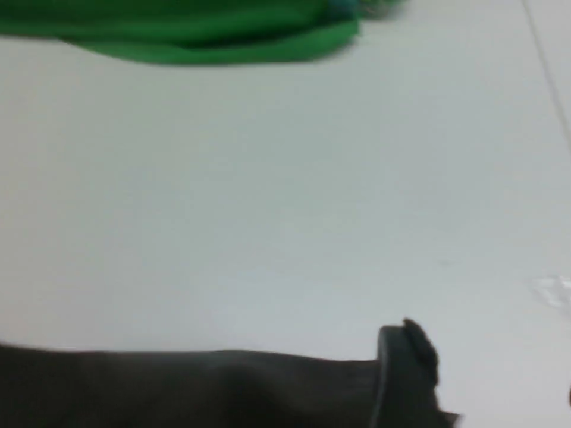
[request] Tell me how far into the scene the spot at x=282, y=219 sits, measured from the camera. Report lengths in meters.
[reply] 0.366 meters
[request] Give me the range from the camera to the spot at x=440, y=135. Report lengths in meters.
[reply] 0.402 meters
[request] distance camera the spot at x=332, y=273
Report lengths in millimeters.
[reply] 353 millimeters
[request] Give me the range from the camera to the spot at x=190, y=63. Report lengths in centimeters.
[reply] 40.7 centimeters
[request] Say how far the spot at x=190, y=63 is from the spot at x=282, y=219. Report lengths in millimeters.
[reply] 142 millimeters
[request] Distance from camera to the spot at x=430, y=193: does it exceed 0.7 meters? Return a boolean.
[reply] false
